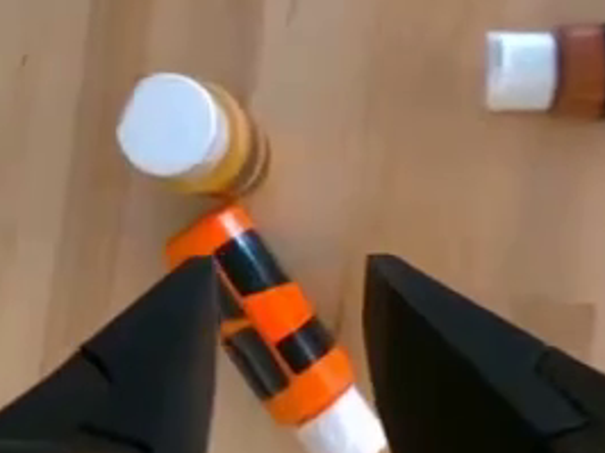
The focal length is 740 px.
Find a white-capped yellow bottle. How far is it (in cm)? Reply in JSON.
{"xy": [189, 139], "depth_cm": 19.1}
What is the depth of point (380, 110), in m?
0.281
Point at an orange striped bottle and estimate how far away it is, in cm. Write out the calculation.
Position in the image: (287, 353)
Edge pixels: (240, 372), (317, 317)
Size in the image = sqrt((317 - 240)^2 + (372 - 317)^2) = 95 px
Actual size ≈ 3.3 cm
Depth = focal length * actual size / size in the image = 740 * 3.3 / 95 = 25.7 cm
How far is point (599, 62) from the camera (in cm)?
23.8
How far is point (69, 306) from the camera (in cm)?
29.7
